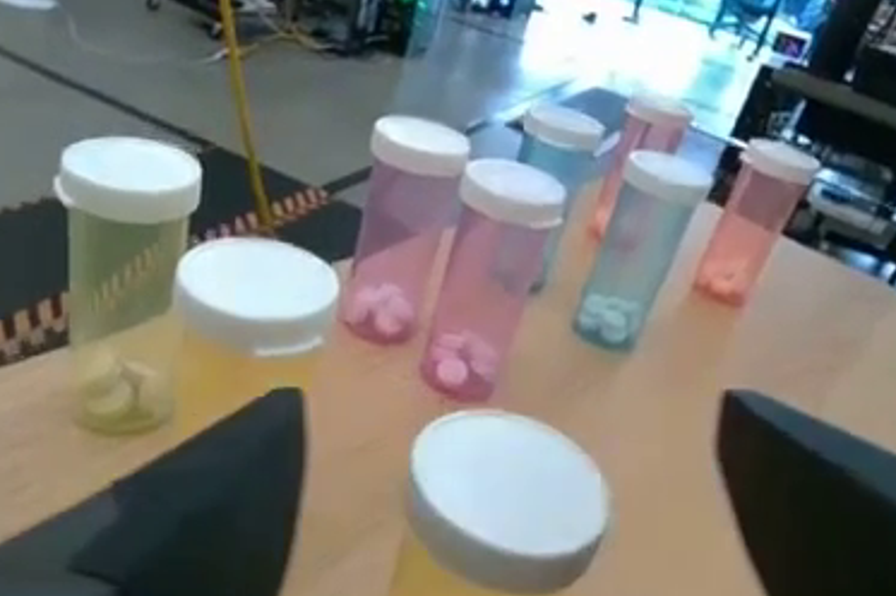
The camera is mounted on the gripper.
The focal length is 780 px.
My fingers vs the yellow bottle near [496, 556]: how far apart, left to right? Tell me briefly.
About 0.003 m left, I think.
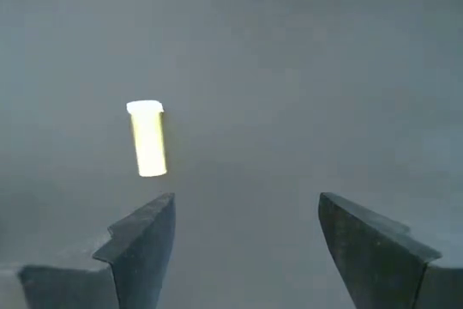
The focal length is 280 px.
My fingers vs the yellow bottle near [147, 138]: how far apart, left to right? Tell me briefly.
About 0.072 m left, I think.
